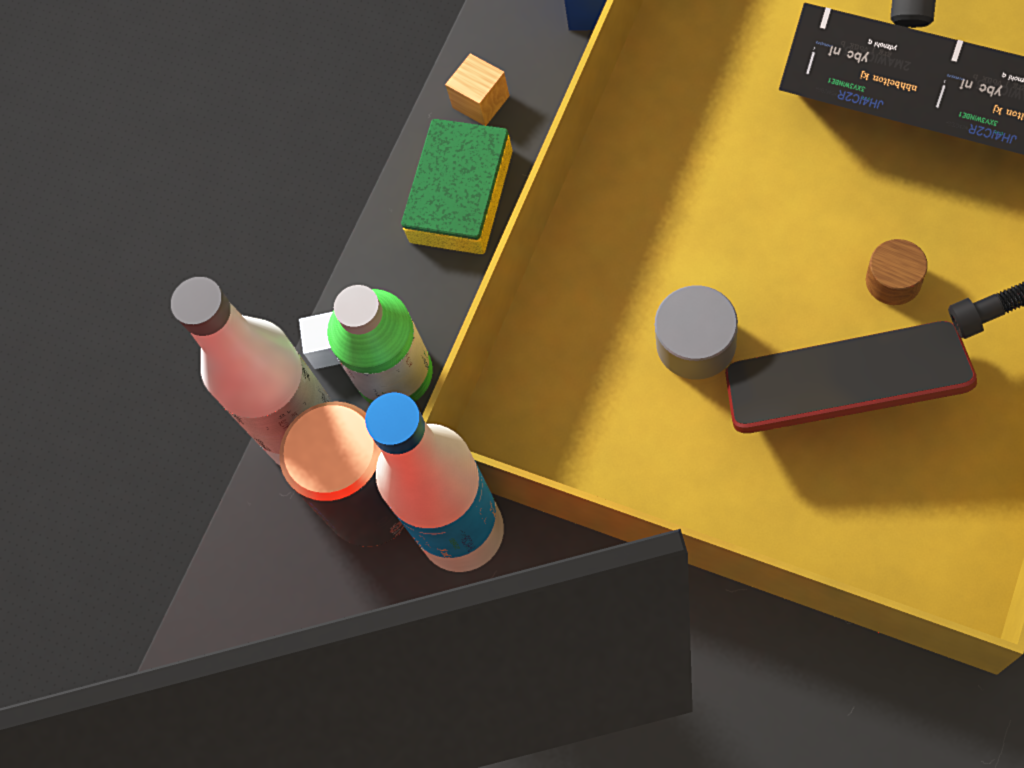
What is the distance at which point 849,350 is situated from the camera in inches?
36.52

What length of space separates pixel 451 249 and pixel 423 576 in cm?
25.2

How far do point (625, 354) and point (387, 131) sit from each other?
118.9cm

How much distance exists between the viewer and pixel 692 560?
0.902 metres

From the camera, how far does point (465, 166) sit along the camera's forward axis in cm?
101.6

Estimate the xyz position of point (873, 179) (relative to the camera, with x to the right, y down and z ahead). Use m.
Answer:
(0.268, -0.152, 0.999)

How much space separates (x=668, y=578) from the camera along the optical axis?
0.441m

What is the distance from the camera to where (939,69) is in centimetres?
93.5

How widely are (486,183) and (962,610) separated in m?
0.451

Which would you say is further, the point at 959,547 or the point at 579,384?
the point at 579,384

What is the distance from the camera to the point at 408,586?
0.935 metres

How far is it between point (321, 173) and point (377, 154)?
0.090m

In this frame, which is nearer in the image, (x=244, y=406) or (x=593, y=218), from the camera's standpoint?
(x=244, y=406)

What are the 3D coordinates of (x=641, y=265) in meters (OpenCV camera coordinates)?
(0.096, -0.088, 0.998)

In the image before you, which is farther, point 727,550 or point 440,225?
point 440,225

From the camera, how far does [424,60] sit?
6.922ft

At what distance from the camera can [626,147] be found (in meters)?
1.036
